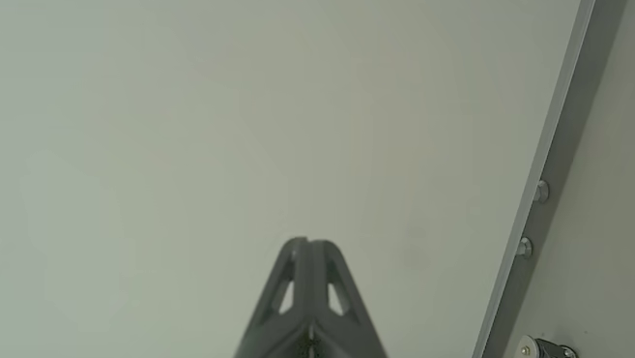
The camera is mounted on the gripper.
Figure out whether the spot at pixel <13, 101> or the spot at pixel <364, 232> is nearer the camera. spot at pixel <13, 101>
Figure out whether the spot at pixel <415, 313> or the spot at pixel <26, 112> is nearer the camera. spot at pixel <26, 112>
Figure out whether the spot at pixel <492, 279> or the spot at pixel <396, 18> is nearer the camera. spot at pixel <396, 18>
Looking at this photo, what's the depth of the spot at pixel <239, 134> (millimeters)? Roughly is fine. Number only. 652
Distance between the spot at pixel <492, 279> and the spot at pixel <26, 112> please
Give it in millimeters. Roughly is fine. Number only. 760
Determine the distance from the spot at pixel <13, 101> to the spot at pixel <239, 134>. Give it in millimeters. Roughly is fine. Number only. 286
